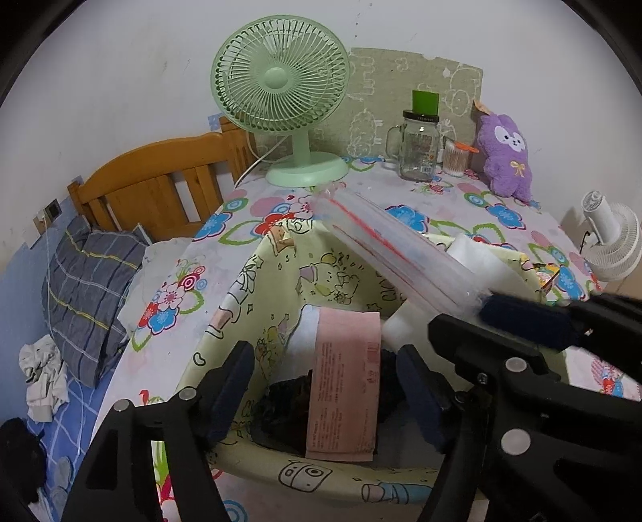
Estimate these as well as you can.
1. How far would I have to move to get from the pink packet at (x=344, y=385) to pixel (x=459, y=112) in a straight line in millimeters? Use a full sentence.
The real-world distance between the pink packet at (x=344, y=385) and pixel (x=459, y=112) is approximately 630 millimeters.
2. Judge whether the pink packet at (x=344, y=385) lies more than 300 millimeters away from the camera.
No.
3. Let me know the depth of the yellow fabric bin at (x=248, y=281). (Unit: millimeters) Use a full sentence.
Along the camera's viewing axis, the yellow fabric bin at (x=248, y=281) is 140 millimeters out.
